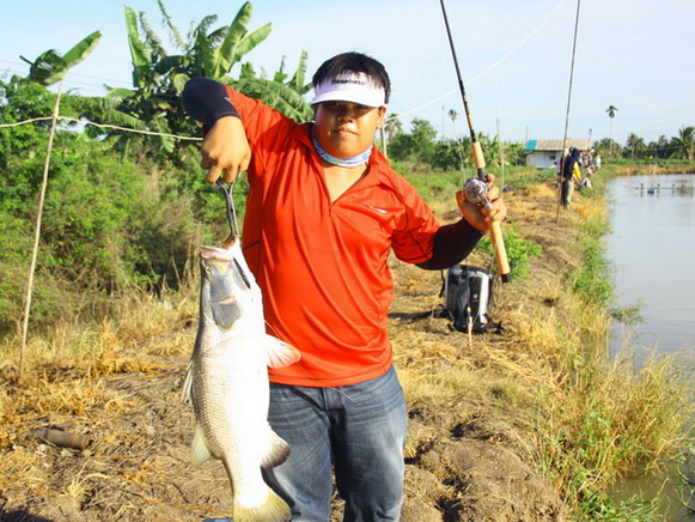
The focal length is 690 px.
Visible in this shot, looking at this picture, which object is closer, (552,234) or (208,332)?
(208,332)

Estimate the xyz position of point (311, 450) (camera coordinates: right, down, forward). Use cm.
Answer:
(-12, 63, 230)

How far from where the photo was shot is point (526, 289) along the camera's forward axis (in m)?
10.2

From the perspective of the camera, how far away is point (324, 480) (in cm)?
235

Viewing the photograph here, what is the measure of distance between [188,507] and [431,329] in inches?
185

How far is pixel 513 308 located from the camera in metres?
9.05

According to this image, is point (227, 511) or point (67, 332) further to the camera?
point (67, 332)

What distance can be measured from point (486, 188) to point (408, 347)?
4955mm

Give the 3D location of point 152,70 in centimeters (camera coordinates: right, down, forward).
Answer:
(-407, -398, 1440)

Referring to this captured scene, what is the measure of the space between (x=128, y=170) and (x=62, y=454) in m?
9.55

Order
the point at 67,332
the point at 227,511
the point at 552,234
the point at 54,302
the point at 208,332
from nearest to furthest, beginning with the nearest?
the point at 208,332
the point at 227,511
the point at 67,332
the point at 54,302
the point at 552,234

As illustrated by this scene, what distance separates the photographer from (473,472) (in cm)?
455

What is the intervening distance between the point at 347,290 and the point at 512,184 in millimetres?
36348

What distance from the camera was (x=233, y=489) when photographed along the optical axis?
2108 mm

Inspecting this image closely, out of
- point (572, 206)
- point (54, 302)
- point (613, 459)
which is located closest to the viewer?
point (613, 459)

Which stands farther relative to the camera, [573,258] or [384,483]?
[573,258]

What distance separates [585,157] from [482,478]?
32379 millimetres

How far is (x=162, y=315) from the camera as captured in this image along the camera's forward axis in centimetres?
833

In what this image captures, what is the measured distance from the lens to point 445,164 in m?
51.2

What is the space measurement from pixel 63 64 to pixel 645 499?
11.2m

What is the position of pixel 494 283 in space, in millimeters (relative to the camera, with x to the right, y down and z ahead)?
(1854, 279, 8714)

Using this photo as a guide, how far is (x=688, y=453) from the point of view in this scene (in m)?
5.95

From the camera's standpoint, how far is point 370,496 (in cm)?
235
